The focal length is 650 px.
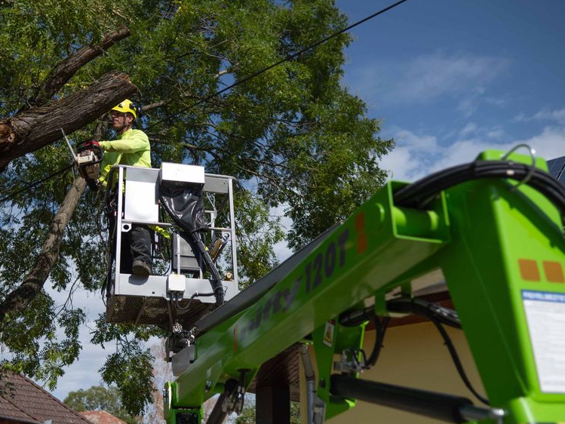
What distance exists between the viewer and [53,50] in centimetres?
962

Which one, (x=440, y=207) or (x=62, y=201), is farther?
(x=62, y=201)

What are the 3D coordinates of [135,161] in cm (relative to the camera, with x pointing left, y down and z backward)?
(155, -53, -677)

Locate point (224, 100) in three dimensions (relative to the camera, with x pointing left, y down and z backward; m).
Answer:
(1.13, -2.16, -12.61)

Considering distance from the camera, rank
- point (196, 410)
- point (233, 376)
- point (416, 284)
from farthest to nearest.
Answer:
point (196, 410) > point (233, 376) > point (416, 284)

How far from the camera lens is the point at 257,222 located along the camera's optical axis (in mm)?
11885

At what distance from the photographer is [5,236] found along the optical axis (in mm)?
12273

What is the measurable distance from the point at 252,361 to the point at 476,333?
5.69ft

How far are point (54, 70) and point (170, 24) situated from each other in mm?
3046

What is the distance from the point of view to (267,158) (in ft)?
43.2

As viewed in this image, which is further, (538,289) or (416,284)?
(416,284)

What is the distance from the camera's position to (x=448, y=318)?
8.41 ft

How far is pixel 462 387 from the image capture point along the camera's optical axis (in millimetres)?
6598

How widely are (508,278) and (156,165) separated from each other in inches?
466

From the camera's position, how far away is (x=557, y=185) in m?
2.10

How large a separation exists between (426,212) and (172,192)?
457 centimetres

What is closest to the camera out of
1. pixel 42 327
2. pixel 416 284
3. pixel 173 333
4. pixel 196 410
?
pixel 416 284

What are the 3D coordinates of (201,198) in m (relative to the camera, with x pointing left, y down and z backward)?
(0.83, -0.14, -6.65)

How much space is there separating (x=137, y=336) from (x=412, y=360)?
6560mm

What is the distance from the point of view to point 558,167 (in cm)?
1120

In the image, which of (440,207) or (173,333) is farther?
(173,333)

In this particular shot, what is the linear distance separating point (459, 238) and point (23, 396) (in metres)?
21.4

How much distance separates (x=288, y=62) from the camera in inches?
508
